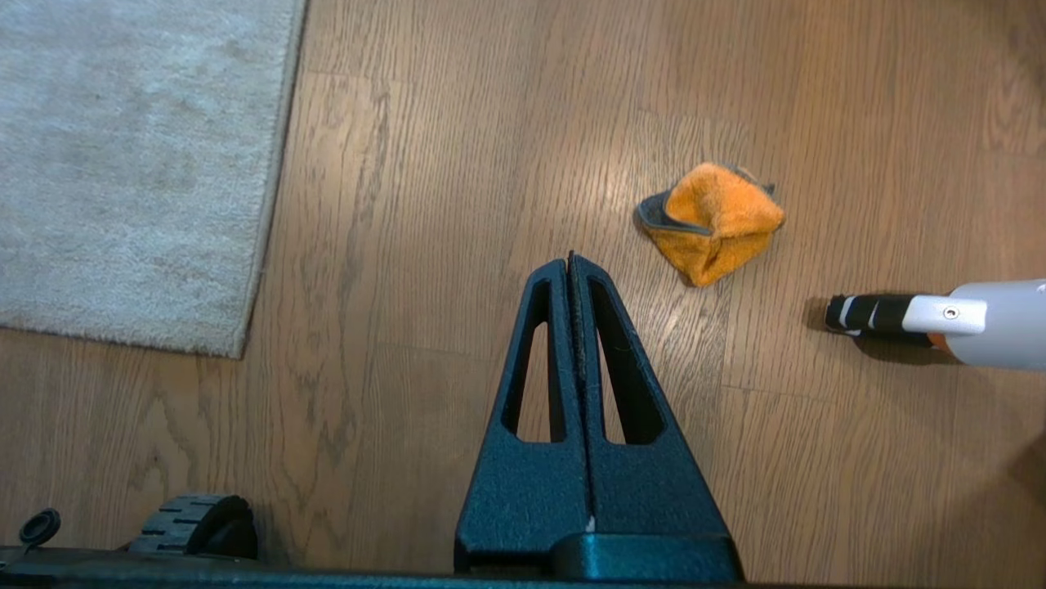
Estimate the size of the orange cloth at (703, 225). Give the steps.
Real size ≈ 11.6 cm
Endpoints: (663, 253), (761, 187)
Apparent size = √((761 - 663)² + (253 - 187)²) = 118 px
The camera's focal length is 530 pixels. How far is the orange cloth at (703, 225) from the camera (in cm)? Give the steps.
Depth = focal length · real size / apparent size = 530 · 11.6 / 118 = 52.1 cm
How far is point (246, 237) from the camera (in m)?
0.59
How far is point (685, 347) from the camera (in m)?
0.57
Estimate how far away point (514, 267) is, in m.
0.58
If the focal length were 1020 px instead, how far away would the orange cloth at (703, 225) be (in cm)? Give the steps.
Depth = focal length · real size / apparent size = 1020 · 11.6 / 118 = 100.3 cm
